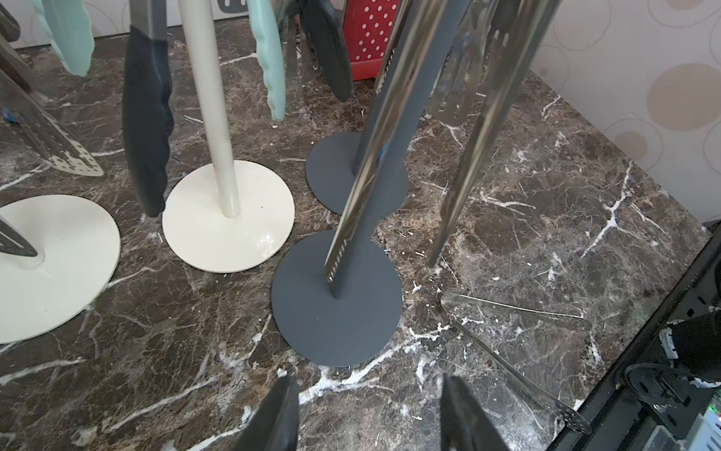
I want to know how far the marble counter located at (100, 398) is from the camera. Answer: 0.290 m
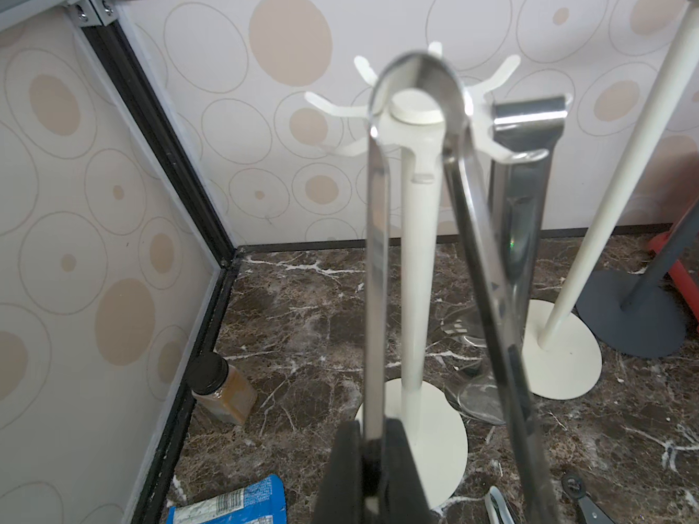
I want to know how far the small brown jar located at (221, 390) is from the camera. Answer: 0.416 m
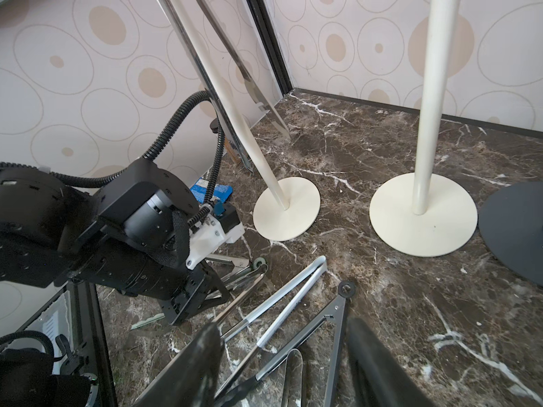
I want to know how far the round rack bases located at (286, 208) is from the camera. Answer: 0.436 m
